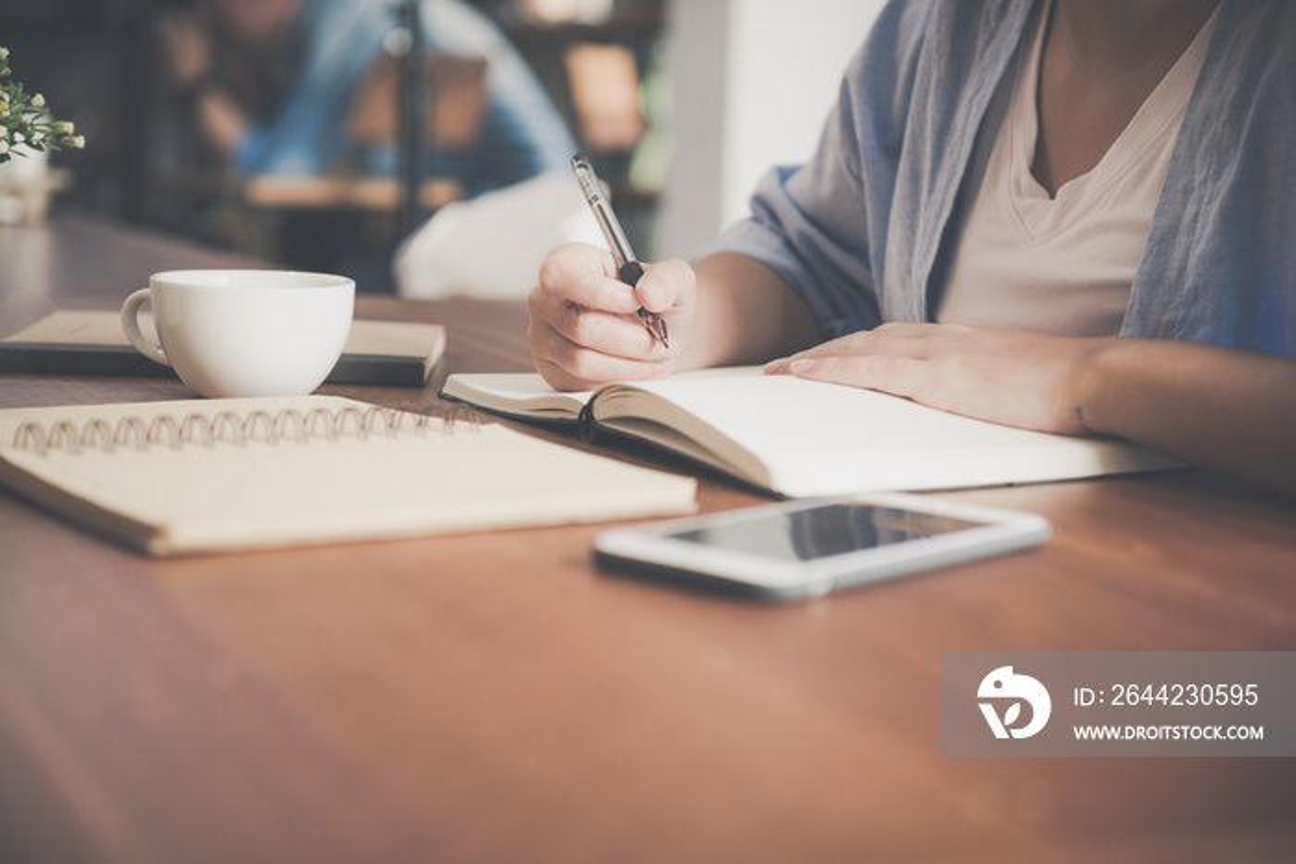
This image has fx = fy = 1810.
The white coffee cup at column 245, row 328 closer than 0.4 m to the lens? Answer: No.
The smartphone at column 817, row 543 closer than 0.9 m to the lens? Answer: Yes.
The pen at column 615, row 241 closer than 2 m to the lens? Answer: Yes.
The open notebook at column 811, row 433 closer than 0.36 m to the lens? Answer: No.
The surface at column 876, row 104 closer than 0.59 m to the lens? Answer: No.
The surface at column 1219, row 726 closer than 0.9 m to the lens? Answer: Yes.
